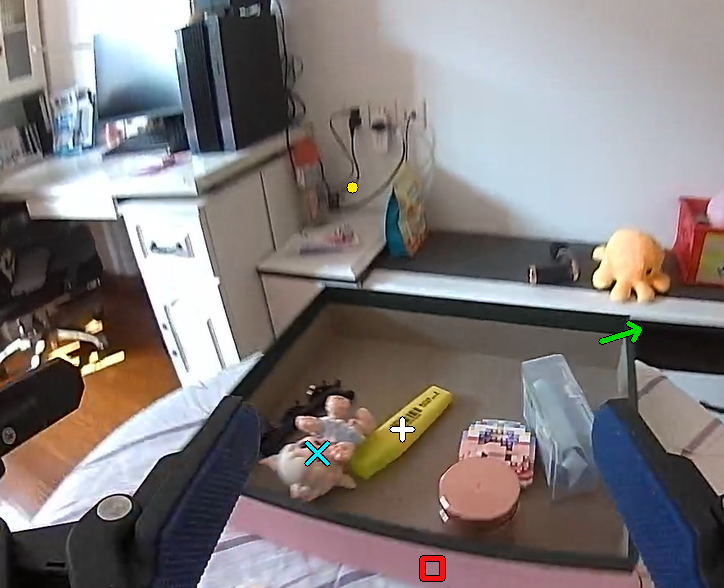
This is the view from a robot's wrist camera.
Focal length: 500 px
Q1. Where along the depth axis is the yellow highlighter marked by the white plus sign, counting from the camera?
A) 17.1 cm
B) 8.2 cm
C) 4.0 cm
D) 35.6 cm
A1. D

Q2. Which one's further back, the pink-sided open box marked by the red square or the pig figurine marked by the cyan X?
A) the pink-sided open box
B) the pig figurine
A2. B

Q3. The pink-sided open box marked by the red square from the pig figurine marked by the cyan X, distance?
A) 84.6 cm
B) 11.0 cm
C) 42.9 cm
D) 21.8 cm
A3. B

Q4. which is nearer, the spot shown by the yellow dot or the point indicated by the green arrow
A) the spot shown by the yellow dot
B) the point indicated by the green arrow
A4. B

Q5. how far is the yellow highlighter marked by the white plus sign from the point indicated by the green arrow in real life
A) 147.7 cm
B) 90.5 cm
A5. B

